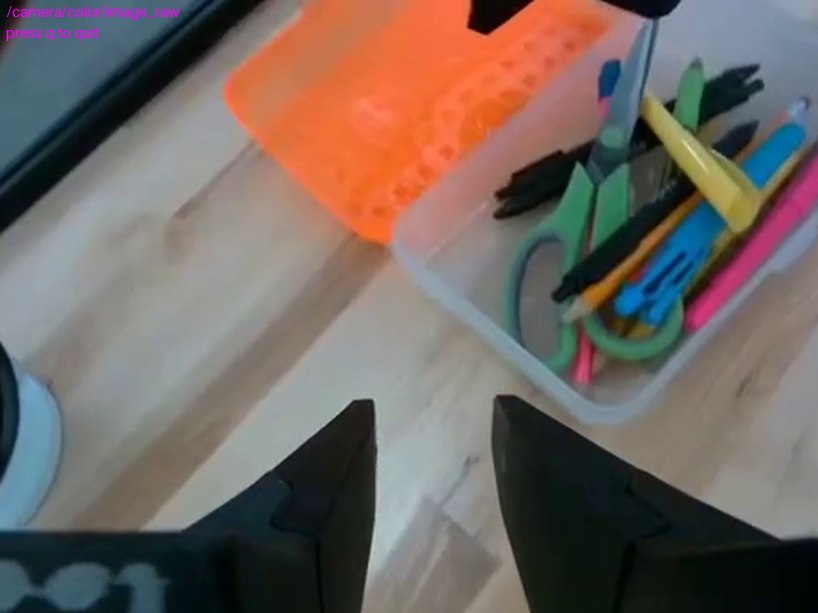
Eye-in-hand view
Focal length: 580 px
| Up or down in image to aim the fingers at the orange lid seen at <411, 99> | up |
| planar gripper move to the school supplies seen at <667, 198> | right 10.8 cm and up 2.4 cm |
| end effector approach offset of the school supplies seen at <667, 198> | 14.9 cm |
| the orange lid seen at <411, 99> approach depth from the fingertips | 26.8 cm |
